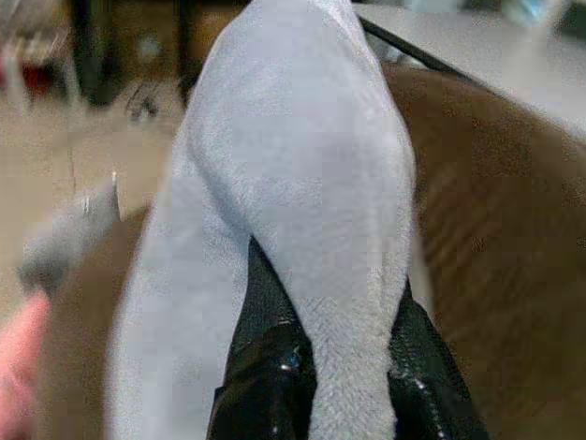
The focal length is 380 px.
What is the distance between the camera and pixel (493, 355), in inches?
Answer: 16.2
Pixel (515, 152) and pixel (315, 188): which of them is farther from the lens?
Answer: pixel (515, 152)
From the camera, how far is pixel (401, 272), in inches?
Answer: 2.5
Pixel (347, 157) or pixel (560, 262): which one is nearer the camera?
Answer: pixel (347, 157)
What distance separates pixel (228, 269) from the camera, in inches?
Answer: 4.1
